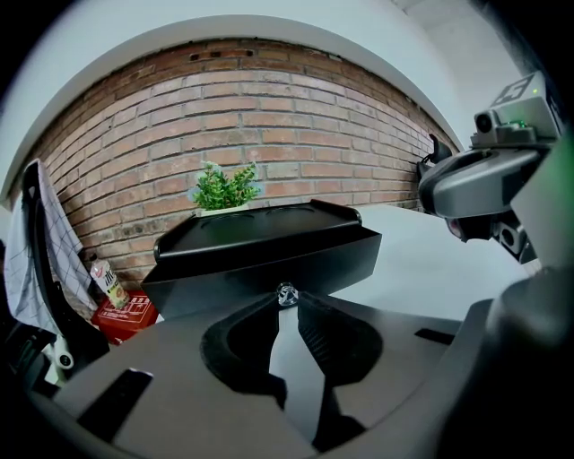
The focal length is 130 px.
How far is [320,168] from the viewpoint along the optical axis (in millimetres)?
478

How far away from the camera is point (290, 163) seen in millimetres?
440

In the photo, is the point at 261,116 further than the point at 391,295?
Yes

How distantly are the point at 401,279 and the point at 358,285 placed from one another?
0.072m

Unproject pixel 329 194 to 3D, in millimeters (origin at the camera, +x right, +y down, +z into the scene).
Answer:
(177, -137, 522)

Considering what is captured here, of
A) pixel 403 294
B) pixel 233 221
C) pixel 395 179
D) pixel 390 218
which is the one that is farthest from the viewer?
pixel 395 179

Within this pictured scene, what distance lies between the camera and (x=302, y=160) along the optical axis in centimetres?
44.8

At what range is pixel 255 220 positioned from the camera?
0.640 feet

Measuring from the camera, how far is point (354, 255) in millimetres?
141

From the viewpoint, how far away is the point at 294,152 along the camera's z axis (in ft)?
1.420

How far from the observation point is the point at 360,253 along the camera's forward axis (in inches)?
5.61

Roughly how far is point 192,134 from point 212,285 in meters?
0.458

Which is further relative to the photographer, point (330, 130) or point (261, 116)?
point (330, 130)

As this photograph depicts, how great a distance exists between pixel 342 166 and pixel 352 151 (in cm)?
9.3

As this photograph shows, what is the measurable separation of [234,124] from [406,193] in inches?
39.62

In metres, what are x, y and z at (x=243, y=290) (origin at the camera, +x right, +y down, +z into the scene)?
(-0.040, 0.059, 0.119)

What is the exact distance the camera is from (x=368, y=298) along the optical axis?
0.137 meters
